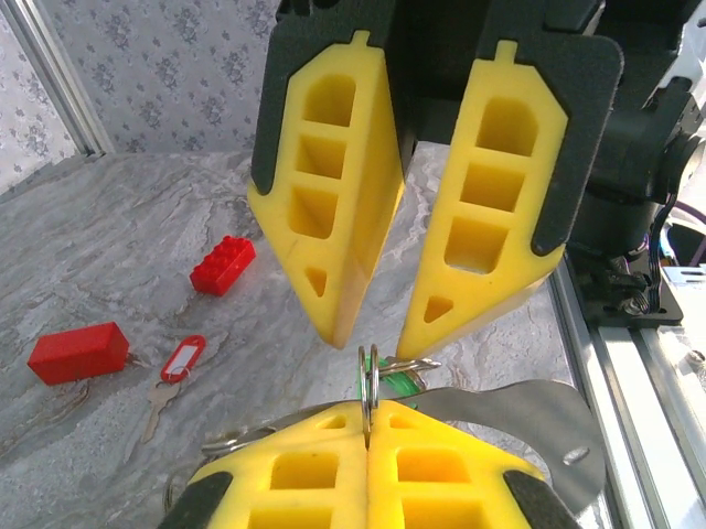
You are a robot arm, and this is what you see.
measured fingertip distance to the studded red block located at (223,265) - 34.3 cm
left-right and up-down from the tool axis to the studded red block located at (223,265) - 13.2 cm to the left, 10.4 cm down
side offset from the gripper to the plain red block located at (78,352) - 21.8 cm to the left
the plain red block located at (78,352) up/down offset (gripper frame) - 13.0 cm down
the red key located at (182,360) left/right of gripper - Left
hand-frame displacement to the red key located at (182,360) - 14.5 cm to the left, 14.7 cm down, 20.9 cm forward
